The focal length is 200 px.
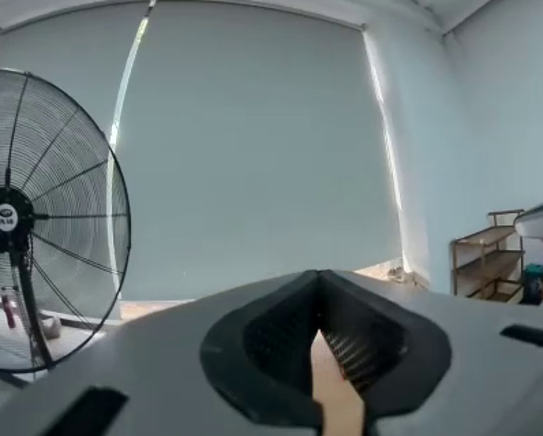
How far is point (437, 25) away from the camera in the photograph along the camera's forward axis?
3.423ft

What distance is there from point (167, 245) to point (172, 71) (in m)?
0.96

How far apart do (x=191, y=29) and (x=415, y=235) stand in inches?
79.49

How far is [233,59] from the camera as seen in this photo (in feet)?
3.42

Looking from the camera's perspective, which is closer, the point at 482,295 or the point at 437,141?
the point at 482,295

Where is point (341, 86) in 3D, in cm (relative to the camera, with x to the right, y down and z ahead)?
(46.7, -90.0, 117.6)

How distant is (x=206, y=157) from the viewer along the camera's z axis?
3.433 ft

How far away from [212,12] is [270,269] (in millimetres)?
1706

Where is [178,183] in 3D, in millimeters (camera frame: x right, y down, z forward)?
(-479, -158, 1029)

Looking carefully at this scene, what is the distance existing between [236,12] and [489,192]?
2570 millimetres

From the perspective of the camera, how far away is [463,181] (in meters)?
1.16

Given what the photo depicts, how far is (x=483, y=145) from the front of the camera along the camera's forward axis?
3.838 feet

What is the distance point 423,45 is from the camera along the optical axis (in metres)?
1.10

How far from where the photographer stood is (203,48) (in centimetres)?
100.7

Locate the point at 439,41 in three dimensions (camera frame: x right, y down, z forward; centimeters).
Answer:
(168.4, -174.7, 115.8)

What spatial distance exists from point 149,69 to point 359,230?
1607 mm

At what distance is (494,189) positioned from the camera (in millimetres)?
1162

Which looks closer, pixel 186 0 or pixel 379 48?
pixel 186 0

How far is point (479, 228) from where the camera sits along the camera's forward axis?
3.950ft

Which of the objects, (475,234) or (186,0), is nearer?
(186,0)

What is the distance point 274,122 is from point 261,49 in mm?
537
